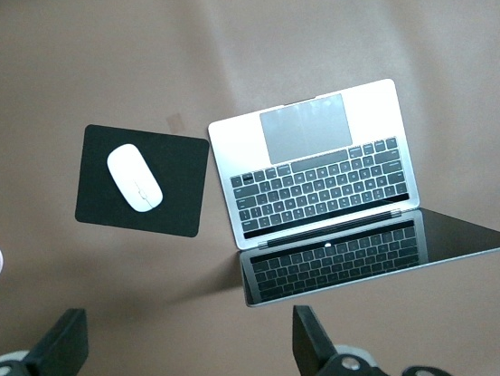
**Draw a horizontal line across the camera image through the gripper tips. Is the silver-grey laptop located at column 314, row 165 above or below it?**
Above

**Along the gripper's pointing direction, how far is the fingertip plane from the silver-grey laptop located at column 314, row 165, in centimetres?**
40.2 cm

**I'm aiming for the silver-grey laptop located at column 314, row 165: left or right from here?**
Right

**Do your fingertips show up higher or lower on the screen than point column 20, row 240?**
Lower

